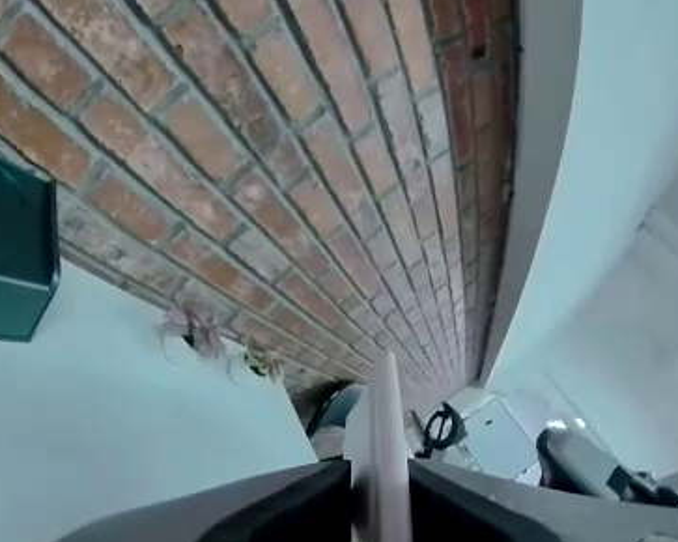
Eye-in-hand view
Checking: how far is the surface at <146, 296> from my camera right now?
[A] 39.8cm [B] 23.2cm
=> A
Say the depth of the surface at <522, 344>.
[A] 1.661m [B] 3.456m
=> A
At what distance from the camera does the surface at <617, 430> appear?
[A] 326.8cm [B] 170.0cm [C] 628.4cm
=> B
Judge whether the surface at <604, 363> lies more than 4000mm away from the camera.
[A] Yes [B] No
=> B
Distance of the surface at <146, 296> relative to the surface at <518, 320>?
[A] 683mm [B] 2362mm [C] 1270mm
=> C
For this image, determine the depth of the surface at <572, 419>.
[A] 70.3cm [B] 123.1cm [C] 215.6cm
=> C
